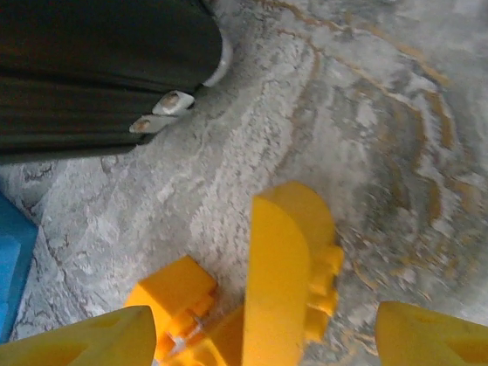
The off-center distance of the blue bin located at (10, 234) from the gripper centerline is 0.128 metres left.
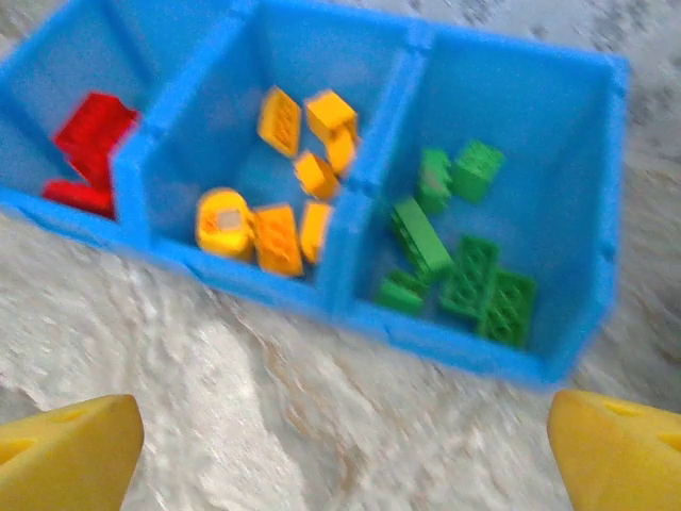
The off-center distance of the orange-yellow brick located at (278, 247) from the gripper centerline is 0.051 metres left.
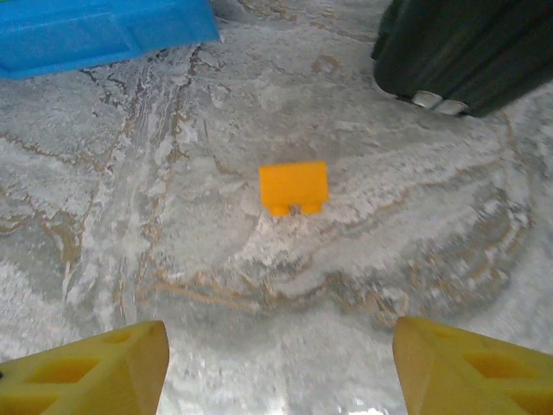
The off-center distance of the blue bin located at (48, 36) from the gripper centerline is 0.102 metres left.
